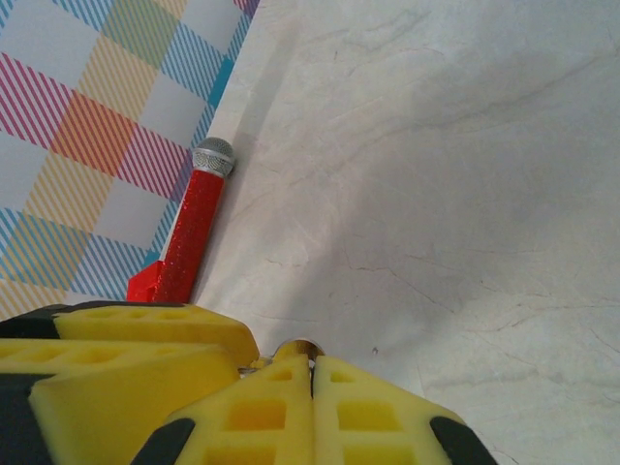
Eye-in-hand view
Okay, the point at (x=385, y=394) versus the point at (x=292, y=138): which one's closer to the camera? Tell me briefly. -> The point at (x=385, y=394), by the look of it.
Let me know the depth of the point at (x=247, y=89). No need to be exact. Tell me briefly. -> Roughly 52 cm.
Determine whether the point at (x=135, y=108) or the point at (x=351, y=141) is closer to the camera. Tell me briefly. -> The point at (x=351, y=141), it seems.
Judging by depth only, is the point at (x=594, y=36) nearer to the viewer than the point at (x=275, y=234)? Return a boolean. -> true
